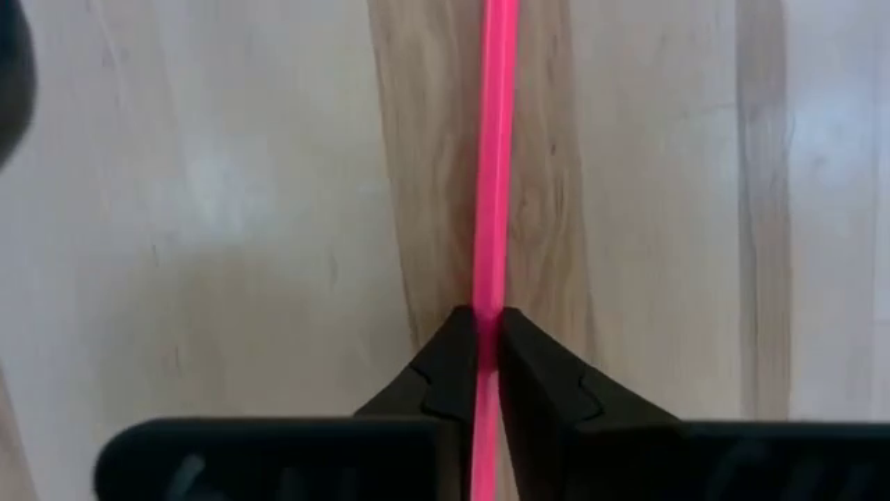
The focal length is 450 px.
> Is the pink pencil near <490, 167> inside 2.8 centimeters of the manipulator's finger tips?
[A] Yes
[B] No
B
